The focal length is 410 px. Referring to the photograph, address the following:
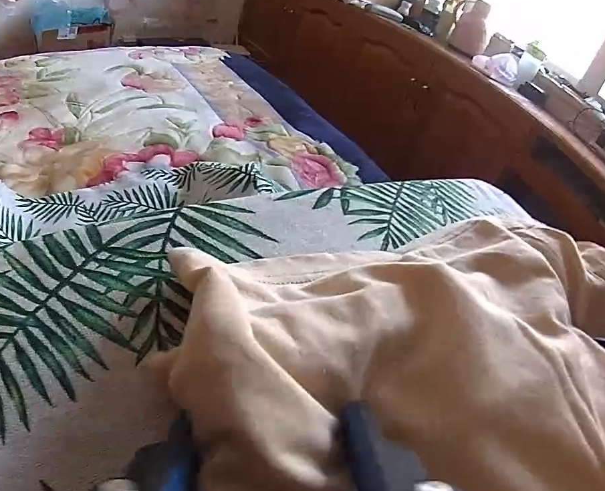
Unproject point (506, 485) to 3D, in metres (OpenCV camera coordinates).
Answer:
(0.069, 0.074, 0.106)

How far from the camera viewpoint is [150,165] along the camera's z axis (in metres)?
0.643

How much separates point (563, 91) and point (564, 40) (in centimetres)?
30.0

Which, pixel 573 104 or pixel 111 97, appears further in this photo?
pixel 573 104

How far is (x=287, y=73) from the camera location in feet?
5.711

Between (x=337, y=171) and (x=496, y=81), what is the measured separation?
75.3cm

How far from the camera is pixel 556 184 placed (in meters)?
1.014

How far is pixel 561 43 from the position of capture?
50.17 inches

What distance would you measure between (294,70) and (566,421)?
1.789 metres

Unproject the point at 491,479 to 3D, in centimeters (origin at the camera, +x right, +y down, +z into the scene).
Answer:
(6.3, 7.2, 10.7)

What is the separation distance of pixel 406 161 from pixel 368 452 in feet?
4.613

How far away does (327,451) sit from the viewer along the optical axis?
0.103 m

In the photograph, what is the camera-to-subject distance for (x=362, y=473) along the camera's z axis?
85mm

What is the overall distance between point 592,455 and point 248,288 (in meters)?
0.145

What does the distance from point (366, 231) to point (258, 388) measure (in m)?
0.137

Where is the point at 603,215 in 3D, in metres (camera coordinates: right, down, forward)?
(0.826, -0.120, 0.918)

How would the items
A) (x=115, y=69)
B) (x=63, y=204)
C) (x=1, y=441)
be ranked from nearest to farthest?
(x=1, y=441) < (x=63, y=204) < (x=115, y=69)

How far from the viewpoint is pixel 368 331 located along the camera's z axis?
13.7cm

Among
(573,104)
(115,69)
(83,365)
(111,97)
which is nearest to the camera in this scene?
(83,365)

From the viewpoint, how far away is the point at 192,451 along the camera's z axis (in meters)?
0.095

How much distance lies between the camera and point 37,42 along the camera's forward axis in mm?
1189

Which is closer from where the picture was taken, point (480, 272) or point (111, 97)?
point (480, 272)

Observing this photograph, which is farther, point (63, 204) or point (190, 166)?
point (190, 166)
